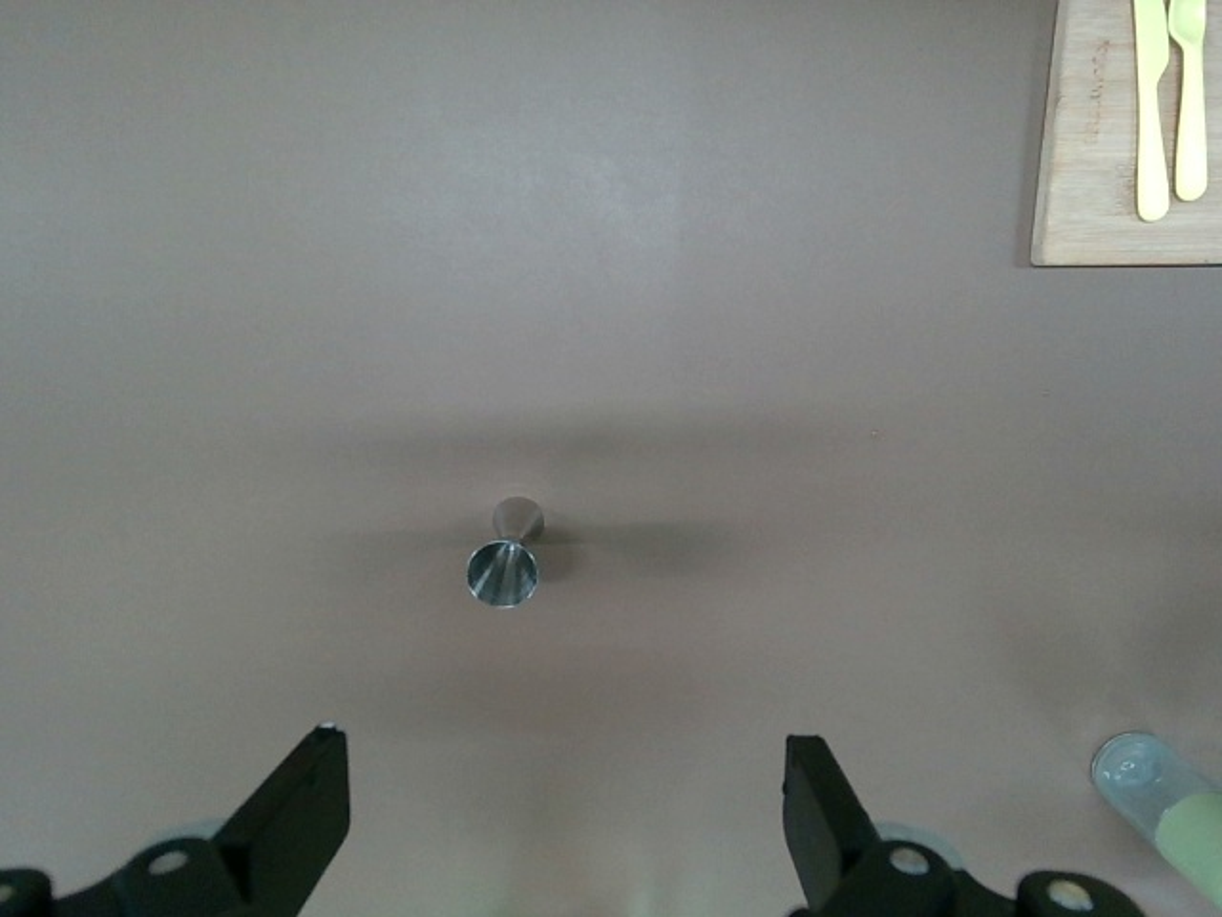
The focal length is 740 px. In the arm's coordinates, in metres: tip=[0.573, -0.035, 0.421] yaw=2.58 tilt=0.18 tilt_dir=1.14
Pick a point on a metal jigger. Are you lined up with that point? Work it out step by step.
Metal jigger: at (503, 572)
Spot straight below the gripper: (589, 401)
Error right in the picture ≈ -0.059 m
Error up in the picture ≈ -0.094 m
Picture right, in the arm's axes = (cos(yaw), sin(yaw)) = (cos(2.58), sin(2.58)) = (-0.846, 0.533)
Picture up, in the arm's axes = (-sin(yaw), cos(yaw)) = (-0.533, -0.846)
Move = error right × picture right + error up × picture up = -0.059 × (-0.846, 0.533) + (-0.094) × (-0.533, -0.846) = (0.100, 0.048) m
Target = tip + move = (0.573, -0.035) + (0.100, 0.048) = (0.673, 0.013) m
Distance to move = √(0.100² + 0.048²) = 0.111 m
Lined up (within 0.02 m)? 0.111 ≥ 0.02, so no
